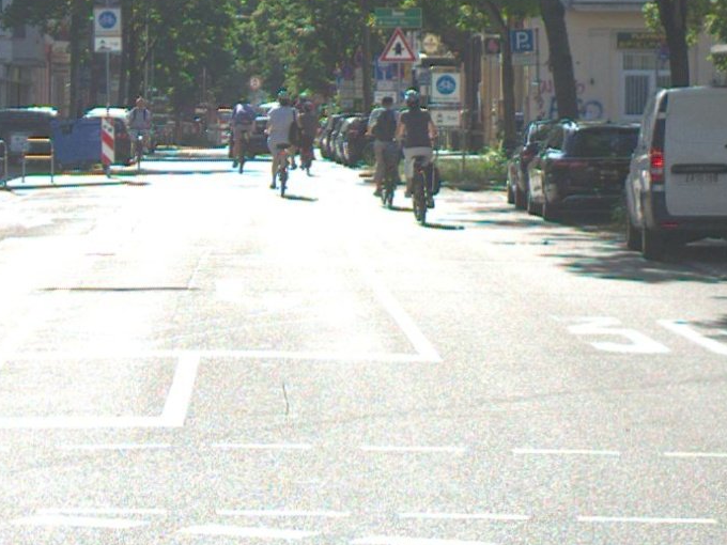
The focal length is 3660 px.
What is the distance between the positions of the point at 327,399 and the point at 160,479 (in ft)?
15.3

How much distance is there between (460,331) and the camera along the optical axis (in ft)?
84.5

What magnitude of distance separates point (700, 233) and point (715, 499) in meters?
24.9

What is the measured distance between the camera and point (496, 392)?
20839mm

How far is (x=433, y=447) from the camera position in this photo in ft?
57.1

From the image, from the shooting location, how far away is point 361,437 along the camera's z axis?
58.6ft

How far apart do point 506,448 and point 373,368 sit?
496 cm

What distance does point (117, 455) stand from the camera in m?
16.9

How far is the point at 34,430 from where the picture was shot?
18.1 metres

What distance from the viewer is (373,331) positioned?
26089 millimetres

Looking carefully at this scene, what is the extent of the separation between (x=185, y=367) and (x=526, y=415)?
3.34m

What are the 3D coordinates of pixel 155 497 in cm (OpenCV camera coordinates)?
(-84, 91, 1491)

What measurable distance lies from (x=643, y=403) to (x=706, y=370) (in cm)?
286

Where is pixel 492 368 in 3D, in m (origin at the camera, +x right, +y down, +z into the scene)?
(0.79, 0.58, 22.65)

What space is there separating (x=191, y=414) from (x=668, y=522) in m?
5.07

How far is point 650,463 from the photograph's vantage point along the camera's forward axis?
1684cm

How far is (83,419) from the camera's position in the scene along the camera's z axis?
61.5 ft

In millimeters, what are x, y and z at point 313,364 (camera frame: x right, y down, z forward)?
(-308, 564, 22545)
